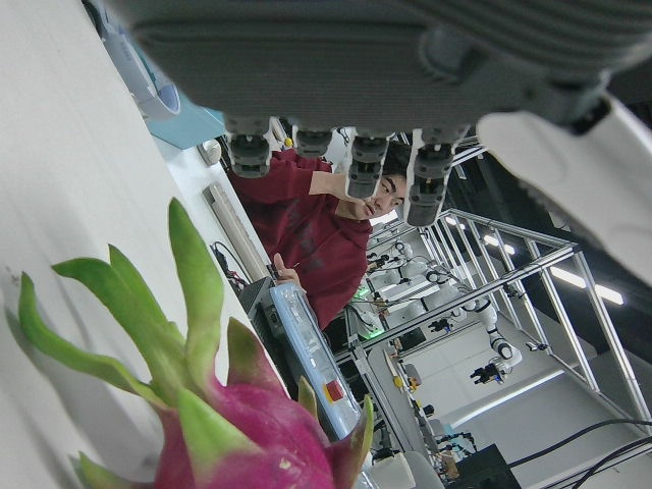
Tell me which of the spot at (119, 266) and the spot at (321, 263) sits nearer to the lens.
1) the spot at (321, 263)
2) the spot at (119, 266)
2) the spot at (119, 266)
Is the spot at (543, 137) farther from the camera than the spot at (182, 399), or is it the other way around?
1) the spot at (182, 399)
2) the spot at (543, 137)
1) the spot at (182, 399)
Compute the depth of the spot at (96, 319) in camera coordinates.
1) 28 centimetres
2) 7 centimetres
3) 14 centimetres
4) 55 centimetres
1) 28 centimetres
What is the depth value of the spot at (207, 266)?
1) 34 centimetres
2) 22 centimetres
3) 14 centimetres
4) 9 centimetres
2) 22 centimetres
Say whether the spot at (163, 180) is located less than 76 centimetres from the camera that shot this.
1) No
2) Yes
2) Yes
